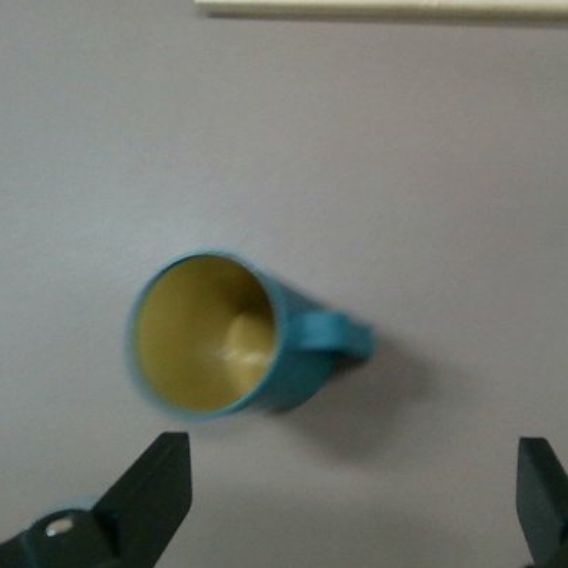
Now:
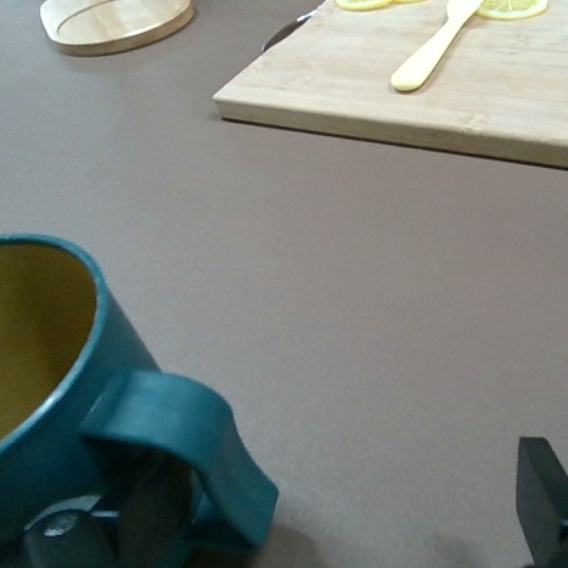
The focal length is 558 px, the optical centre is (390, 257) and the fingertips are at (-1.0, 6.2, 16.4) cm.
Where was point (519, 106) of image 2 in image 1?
out of view
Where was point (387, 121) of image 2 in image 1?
[357, 4]
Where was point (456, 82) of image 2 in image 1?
out of view
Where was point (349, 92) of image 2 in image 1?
out of view
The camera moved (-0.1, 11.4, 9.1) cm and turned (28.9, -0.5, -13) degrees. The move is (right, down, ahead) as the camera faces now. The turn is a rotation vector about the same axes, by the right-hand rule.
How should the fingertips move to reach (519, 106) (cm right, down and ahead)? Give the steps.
Match in image 1: out of view, so can't triangulate
Estimated depth ≈ 33.3 cm
Right of the camera = (x − centre x) × depth / focal length = (519 − 390) × 33.3 / 558 = 7.7 cm
Down from the camera = (y − centre y) × depth / focal length = (106 − 257) × 33.3 / 558 = -9.0 cm
Offset = (right, down, depth) − fingertips = (7.7, -9.0, 33.3) − (-1.0, 6.2, 16.4) = (8.7, -15.2, 16.9) cm
Between the fingers? no
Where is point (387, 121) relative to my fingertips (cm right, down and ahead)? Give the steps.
Match in image 1: (357, 4)
Lens distortion: small
Without the rotation = (357, 4) rotated by (-28.9, 0.5, 13) degrees = (387, 299)
Disparity in y = 299 − 121 = 178 px
Pixels from centre = 299 − 257 = 42 px
Depth = (focal length × move down − pixels from centre × move ahead) / disparity = (558 × 11.4 − 42 × 9.1) / 178 = (6361.2 − 382.2) / 178 = 5979 / 178 = 33.6 cm
Right of the camera = (x − centre x) × depth / focal length = (387 − 390) × 33.6 / 558 = -0.2 cm
Down from the camera = (y − centre y) × depth / focal length = (121 − 257) × 33.6 / 558 = -8.2 cm
Offset = (right, down, depth) − fingertips = (-0.2, -8.2, 33.6) − (-1.0, 6.2, 16.4) = (0.8, -14.4, 17.2) cm
Between the fingers? no
